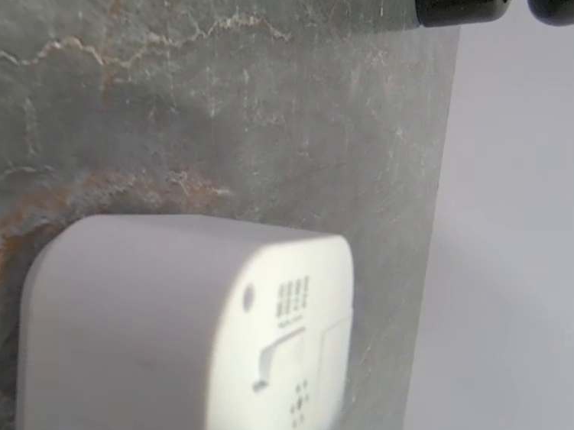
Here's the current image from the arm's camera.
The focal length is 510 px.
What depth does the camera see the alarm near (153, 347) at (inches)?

3.0

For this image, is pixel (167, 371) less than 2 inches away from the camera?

No.

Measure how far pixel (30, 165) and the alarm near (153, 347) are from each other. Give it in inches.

1.7

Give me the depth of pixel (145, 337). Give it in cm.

7.7

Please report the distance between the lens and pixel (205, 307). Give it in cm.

7.6

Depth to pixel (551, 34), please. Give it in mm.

668

